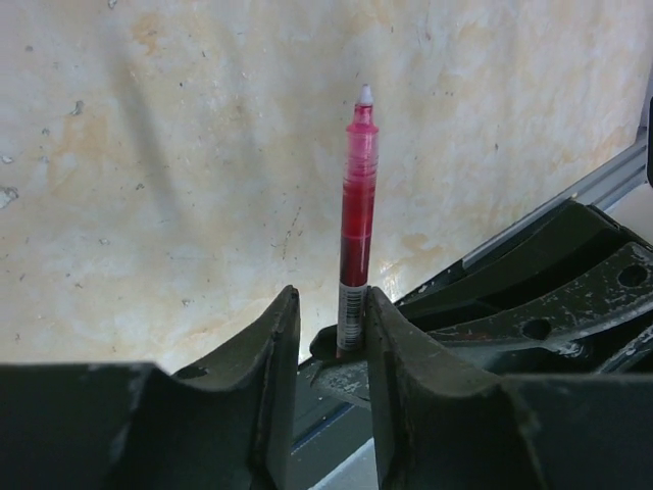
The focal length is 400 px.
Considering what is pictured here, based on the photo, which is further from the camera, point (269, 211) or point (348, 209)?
point (269, 211)

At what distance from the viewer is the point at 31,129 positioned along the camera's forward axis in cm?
14.7

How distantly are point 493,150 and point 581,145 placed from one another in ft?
0.51

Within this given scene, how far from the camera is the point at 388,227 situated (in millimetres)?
278

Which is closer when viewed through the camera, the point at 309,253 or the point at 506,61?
the point at 309,253

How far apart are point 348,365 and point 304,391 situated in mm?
150

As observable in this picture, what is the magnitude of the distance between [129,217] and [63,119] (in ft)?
0.15

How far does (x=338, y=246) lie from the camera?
257 millimetres

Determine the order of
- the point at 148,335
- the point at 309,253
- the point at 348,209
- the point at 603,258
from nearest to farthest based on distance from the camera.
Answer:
the point at 348,209
the point at 603,258
the point at 148,335
the point at 309,253

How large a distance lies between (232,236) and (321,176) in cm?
6.2

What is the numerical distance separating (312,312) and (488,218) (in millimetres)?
186

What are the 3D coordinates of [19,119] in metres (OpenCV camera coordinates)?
(-0.114, -0.046, 0.144)

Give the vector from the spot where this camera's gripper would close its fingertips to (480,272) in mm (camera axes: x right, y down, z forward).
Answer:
(59, -8, 13)

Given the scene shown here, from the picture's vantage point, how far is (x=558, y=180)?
1.318ft

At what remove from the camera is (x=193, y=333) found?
0.709 feet

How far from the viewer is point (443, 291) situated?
6.35 inches

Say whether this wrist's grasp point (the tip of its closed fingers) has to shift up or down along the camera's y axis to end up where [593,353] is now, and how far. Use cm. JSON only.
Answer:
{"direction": "down", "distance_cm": 1.8}

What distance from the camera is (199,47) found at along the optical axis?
0.17m

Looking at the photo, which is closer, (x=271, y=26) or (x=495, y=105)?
(x=271, y=26)

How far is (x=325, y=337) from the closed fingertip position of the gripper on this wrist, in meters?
0.02

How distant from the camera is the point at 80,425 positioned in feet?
0.10

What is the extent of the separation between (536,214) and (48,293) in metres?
0.40

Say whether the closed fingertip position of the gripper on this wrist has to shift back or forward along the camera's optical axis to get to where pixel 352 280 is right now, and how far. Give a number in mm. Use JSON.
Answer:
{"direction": "back", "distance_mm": 21}

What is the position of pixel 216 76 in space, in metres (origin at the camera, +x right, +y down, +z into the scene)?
(-0.052, -0.077, 0.179)

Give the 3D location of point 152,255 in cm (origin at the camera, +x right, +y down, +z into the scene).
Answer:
(-8.5, 0.5, 18.9)

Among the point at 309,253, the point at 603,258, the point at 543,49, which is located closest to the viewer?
the point at 603,258

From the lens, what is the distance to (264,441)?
6.7cm
